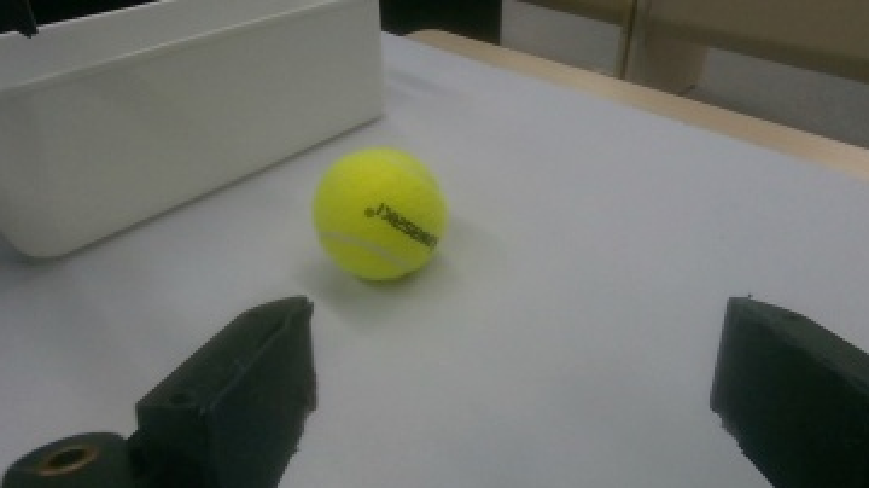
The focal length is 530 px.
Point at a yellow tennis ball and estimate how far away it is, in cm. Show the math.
Position in the image: (377, 206)
Endpoints: (380, 148), (380, 279)
Size in the image = 279 − 148 = 131 px
Actual size ≈ 6.3 cm
Distance from the camera = focal length × actual size ÷ size in the image = 530 × 6.3 ÷ 131 = 25.5 cm
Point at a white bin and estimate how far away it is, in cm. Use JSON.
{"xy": [129, 109], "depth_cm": 28.6}
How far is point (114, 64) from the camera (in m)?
0.272
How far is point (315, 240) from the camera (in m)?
0.311
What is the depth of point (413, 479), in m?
0.201
